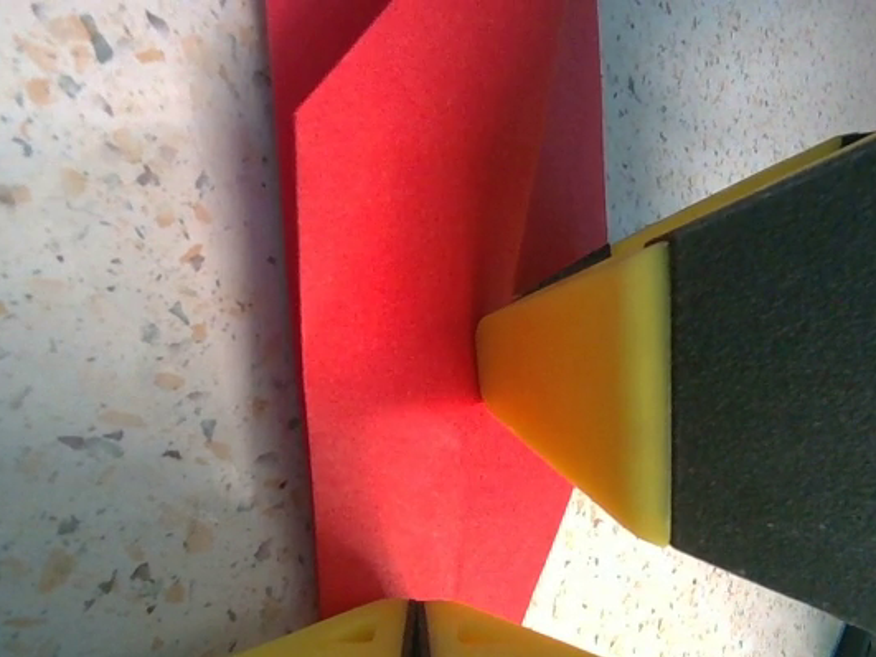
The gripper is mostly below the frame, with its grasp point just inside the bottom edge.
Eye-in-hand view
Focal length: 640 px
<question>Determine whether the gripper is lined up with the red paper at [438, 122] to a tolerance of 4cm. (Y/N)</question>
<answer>N</answer>
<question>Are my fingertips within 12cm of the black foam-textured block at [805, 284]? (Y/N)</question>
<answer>Y</answer>
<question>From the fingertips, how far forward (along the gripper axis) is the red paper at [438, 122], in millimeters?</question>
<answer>46mm</answer>
